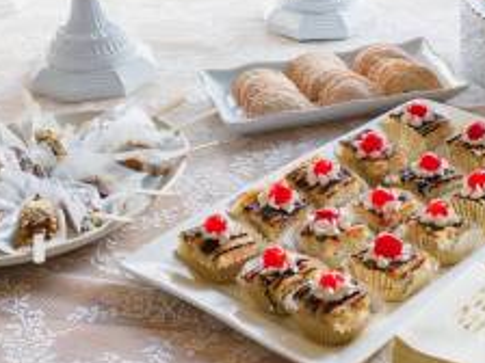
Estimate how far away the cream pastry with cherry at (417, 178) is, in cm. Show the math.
Edges: (384, 184), (461, 174)
Actual span ≈ 10.2 cm
Span in the image = √((461 - 384)² + (184 - 174)²) = 78 px
Focal length ≈ 1240 px
Distance = focal length · actual span / span in the image = 1240 · 10.2 / 78 = 162.2 cm
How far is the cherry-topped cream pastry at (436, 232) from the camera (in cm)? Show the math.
Edges: (417, 209), (468, 255)
Actual span ≈ 8.4 cm
Span in the image = √((468 - 417)² + (255 - 209)²) = 69 px
Distance = focal length · actual span / span in the image = 1240 · 8.4 / 69 = 151.0 cm
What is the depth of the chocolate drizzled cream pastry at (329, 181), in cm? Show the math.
Edges: (308, 158), (344, 202)
Actual span ≈ 7.4 cm
Span in the image = √((344 - 308)² + (202 - 158)²) = 57 px
Distance = focal length · actual span / span in the image = 1240 · 7.4 / 57 = 161.0 cm
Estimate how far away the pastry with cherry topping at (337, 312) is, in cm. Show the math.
Edges: (293, 309), (372, 309)
Actual span ≈ 8.7 cm
Span in the image = 372 - 293 = 79 px
Distance = focal length · actual span / span in the image = 1240 · 8.7 / 79 = 136.6 cm
